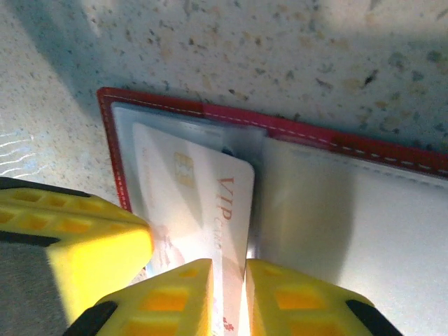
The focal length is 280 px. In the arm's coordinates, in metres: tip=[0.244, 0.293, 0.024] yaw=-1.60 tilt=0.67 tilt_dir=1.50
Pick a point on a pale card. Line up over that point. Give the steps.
Pale card: at (185, 190)
Where the gripper would land: (236, 265)
Error right in the picture ≈ -0.024 m
Error up in the picture ≈ 0.022 m
Picture right, in the arm's axes = (cos(yaw), sin(yaw)) = (cos(-1.60), sin(-1.60)) = (-0.029, -1.000)
Picture up, in the arm's axes = (-sin(yaw), cos(yaw)) = (1.000, -0.029)
Move = error right × picture right + error up × picture up = -0.024 × (-0.029, -1.000) + 0.022 × (1.000, -0.029) = (0.023, 0.023) m
New position = tip + move = (0.244, 0.293) + (0.023, 0.023) = (0.267, 0.316) m
Length of the move = √(0.023² + 0.023²) = 0.033 m
Lined up already (within 0.02 m)? 0.033 ≥ 0.02, so no
